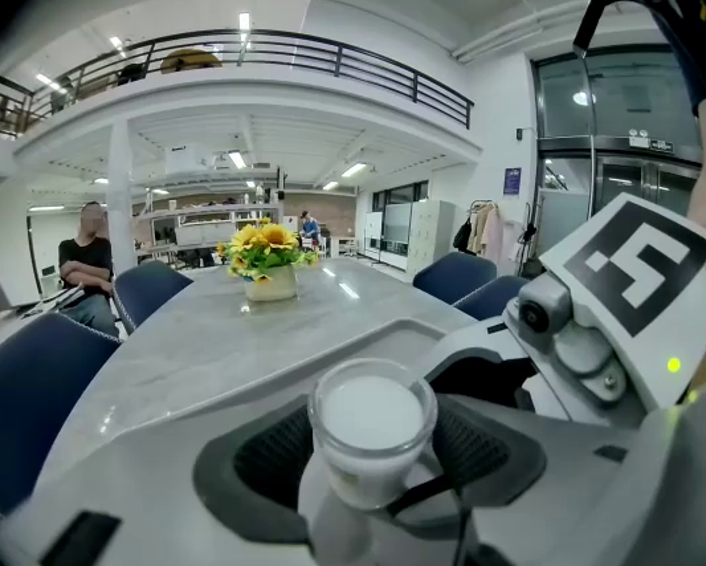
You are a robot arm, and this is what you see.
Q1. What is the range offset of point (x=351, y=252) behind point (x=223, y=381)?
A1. Depth difference is 594.8 cm.

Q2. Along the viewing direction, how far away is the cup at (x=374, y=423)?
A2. The camera is 7.0 cm from the cup at (x=374, y=423).

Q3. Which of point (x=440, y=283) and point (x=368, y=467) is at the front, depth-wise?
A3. Looks like point (x=368, y=467).

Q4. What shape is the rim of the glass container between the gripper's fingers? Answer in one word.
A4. Round

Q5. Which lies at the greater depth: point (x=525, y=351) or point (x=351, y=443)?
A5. It would be point (x=525, y=351).

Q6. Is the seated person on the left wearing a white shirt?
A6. No, the person's shirt is black.

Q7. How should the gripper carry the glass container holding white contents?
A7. Gently, keeping it upright.

